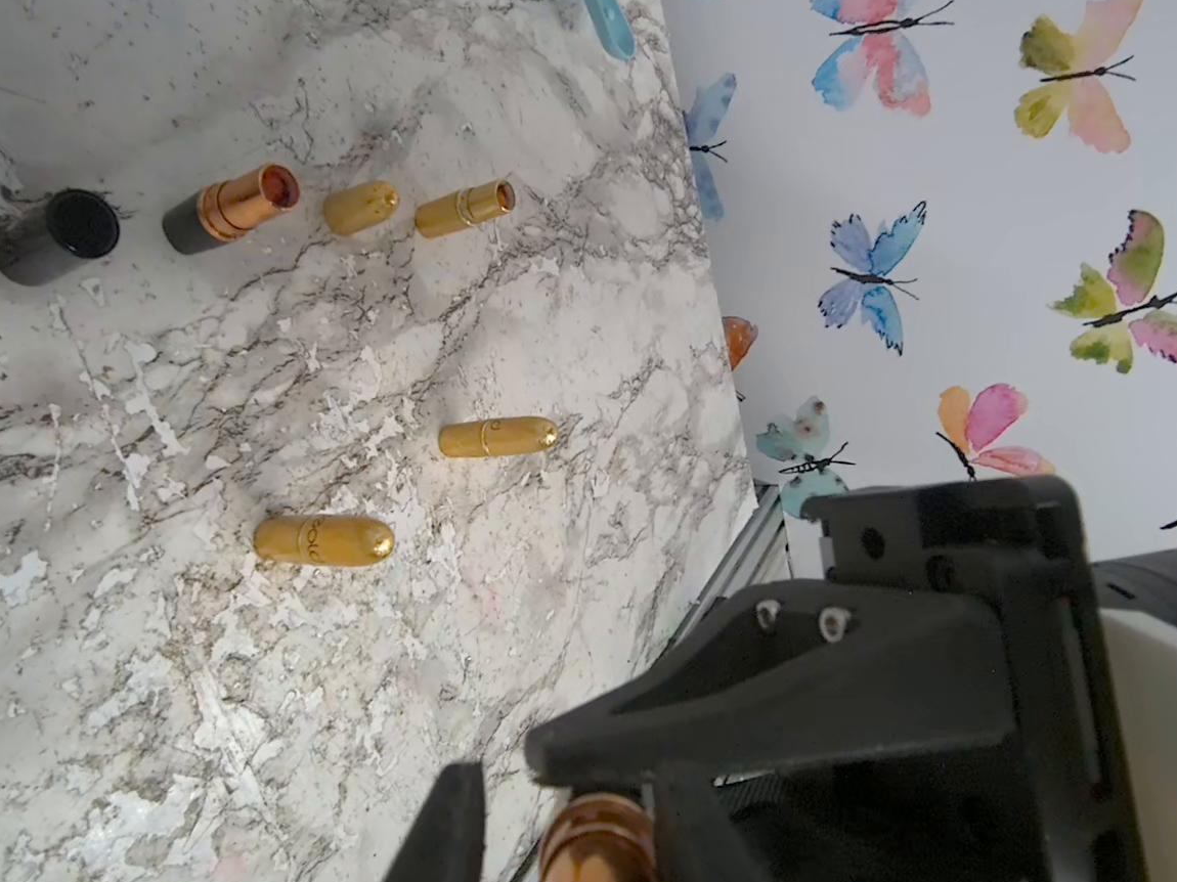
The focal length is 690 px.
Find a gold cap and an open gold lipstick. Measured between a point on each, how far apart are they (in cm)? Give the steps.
Gold cap: pixel (360, 205), depth ≈ 31.9 cm
Open gold lipstick: pixel (464, 205), depth ≈ 35.8 cm
Offset in the image plane ≈ 4.4 cm
Depth offset = 35.8 - 31.9 = 3.9 cm
Distance = √(offset in the image plane² + depth offset²) = √(4.4² + 3.9²) = 5.9 cm
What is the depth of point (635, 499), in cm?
55.2
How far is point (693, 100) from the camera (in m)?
0.758
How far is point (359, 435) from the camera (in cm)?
33.7
